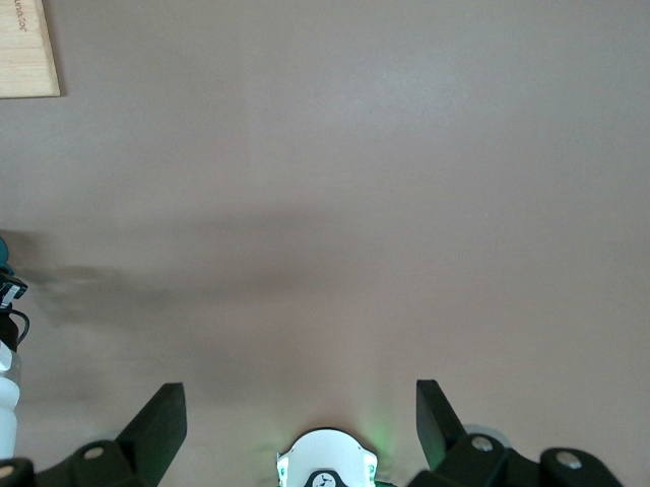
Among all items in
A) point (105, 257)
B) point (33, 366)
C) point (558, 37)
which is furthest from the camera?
point (33, 366)

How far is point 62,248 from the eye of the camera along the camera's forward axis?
0.644m

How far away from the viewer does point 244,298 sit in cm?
66.2

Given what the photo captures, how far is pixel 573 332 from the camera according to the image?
0.669 metres

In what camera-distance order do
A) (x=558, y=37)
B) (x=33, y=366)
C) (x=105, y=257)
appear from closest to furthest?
(x=558, y=37) < (x=105, y=257) < (x=33, y=366)

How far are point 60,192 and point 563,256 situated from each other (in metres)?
0.817

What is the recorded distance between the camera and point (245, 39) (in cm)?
56.4

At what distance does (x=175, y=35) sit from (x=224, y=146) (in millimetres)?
170

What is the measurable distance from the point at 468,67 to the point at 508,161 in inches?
6.03

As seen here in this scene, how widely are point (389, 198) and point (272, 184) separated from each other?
0.184m

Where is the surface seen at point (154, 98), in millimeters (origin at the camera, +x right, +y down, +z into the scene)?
(-259, -220, 586)

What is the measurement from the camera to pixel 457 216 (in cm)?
62.4

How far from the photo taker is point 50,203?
0.626m

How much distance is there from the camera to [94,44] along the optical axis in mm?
569

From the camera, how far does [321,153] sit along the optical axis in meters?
0.603

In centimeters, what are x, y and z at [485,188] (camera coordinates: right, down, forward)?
(24.7, -8.9, 61.2)

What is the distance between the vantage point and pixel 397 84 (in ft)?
1.892

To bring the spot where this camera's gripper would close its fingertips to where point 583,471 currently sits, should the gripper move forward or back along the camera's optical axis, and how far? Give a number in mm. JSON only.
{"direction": "back", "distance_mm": 73}

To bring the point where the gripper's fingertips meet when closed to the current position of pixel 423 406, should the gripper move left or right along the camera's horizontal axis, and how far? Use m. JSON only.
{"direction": "right", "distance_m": 0.045}

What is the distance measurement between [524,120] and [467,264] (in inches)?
9.30

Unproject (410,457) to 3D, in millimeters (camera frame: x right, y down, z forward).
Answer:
(157, 402, 738)

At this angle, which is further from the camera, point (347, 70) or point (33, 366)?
point (33, 366)

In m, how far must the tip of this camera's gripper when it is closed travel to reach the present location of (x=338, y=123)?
0.493

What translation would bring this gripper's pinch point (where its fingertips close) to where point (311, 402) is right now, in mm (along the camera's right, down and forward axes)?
(-19, 226, 547)

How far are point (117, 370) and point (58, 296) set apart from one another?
164mm

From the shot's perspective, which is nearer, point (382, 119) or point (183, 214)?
point (382, 119)

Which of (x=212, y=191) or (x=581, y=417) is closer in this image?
(x=212, y=191)
